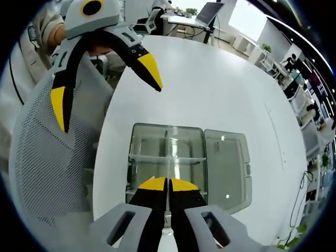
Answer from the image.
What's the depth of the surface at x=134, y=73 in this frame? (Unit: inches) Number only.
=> 11.5
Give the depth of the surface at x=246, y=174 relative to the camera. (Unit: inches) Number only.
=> 6.8
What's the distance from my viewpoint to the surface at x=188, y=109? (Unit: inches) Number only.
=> 10.0
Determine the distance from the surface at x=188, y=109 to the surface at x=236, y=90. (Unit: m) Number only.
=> 0.234
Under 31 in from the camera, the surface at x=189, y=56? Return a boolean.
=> true
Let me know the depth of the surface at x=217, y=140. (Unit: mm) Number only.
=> 199
